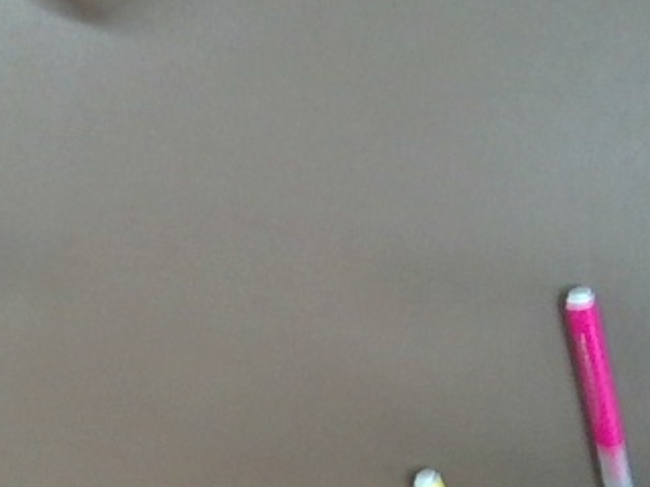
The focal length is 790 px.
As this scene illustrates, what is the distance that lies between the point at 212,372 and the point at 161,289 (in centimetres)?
6.0

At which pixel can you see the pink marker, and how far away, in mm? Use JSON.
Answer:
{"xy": [594, 392], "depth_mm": 471}

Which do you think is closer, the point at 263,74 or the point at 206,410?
the point at 263,74

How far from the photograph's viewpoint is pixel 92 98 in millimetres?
442

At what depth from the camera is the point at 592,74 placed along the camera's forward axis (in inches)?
17.66

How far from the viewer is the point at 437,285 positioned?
467 millimetres

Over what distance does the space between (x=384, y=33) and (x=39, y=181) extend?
0.21 metres

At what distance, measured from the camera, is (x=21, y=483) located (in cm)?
48.0

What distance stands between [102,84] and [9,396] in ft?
0.66

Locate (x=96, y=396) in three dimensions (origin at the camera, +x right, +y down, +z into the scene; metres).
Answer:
(-0.142, 0.095, 0.472)

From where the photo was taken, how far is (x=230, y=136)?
44.8 centimetres

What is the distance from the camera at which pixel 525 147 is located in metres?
0.45

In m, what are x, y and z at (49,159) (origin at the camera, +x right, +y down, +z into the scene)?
(-0.159, -0.049, 0.447)

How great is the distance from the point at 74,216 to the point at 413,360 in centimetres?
21.8

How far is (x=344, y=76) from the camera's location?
0.45 metres

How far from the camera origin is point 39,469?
1.571 feet

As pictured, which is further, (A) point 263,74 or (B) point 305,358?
(B) point 305,358
